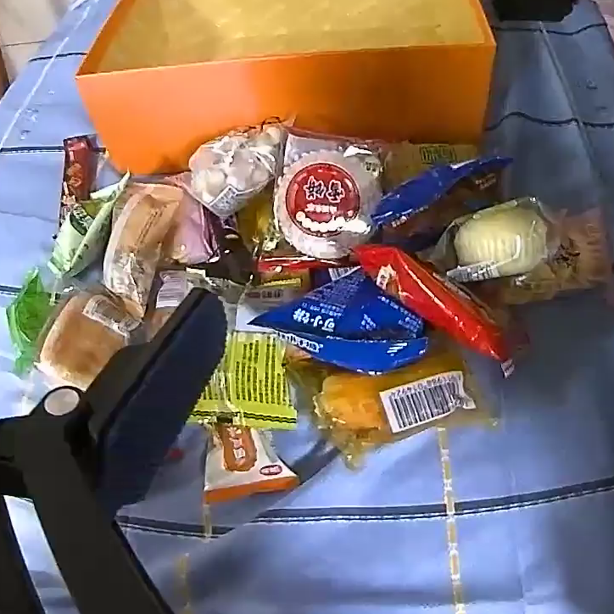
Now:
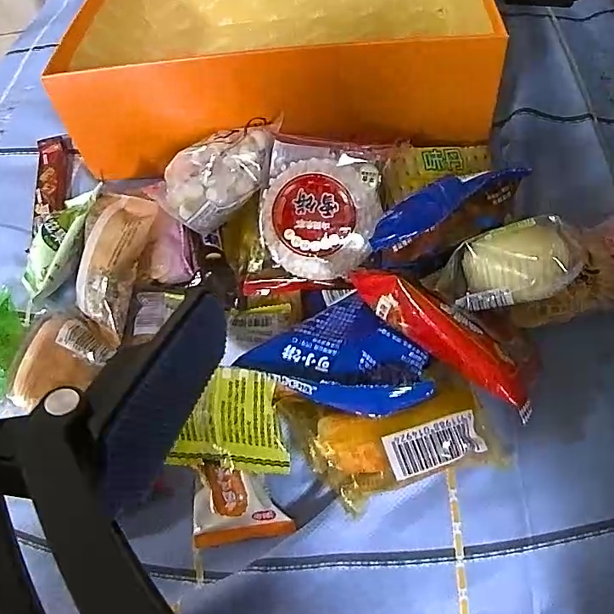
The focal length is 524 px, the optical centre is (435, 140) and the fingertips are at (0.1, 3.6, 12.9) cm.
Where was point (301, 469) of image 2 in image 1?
[306, 428]
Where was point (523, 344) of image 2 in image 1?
[510, 317]
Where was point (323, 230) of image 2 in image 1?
[330, 213]
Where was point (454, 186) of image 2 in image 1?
[445, 172]
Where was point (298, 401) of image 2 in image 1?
[306, 364]
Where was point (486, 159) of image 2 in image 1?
[476, 152]
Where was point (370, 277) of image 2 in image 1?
[371, 250]
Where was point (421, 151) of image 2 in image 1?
[418, 147]
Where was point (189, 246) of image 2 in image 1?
[209, 228]
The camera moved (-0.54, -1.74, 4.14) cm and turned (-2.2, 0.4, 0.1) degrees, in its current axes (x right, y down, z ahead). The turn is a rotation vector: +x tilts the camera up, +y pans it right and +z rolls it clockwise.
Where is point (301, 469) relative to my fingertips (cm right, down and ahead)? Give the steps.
Match in image 1: (306, 428)
Lens distortion: too large to triangulate
Depth ≈ 24.2 cm
Right of the camera ≈ -7.5 cm
Down from the camera ≈ 18.3 cm
Offset = (right, down, depth) − fingertips = (-7.5, 18.3, 24.2) − (0.1, 3.6, 12.9) = (-7.6, 14.7, 11.3) cm
Between the fingers? no
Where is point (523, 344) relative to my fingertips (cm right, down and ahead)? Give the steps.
Match in image 1: (510, 317)
Lens distortion: too large to triangulate
Depth ≈ 29.1 cm
Right of the camera ≈ 5.2 cm
Down from the camera ≈ 12.1 cm
Offset = (right, down, depth) − fingertips = (5.2, 12.1, 29.1) − (0.1, 3.6, 12.9) = (5.1, 8.5, 16.2) cm
Between the fingers? no
